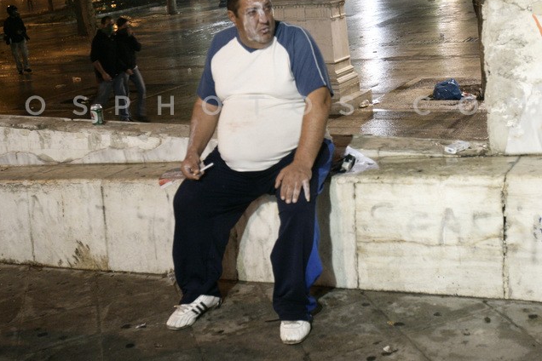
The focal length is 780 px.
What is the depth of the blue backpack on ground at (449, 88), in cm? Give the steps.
Endpoints: (432, 91), (462, 91)
Actual span ≈ 39.0 cm
Apparent span = 462 - 432 = 30 px
Depth = focal length * actual span / apparent span = 780 * 39.0 / 30 = 1014.0 cm
